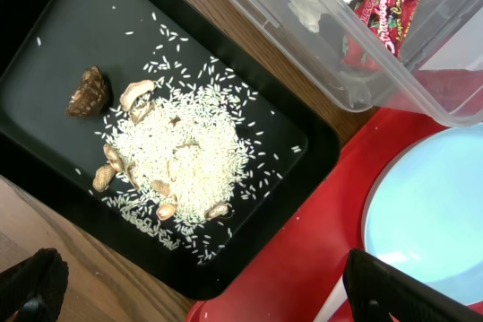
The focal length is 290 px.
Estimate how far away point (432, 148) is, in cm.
26.8
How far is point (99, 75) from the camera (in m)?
0.226
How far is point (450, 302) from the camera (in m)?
0.061
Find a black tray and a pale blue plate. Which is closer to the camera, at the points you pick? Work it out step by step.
Black tray: at (9, 83), depth ≈ 24.4 cm
Pale blue plate: at (426, 229), depth ≈ 28.8 cm
Compare the depths: 24.4 < 28.8
Closer to the camera: black tray
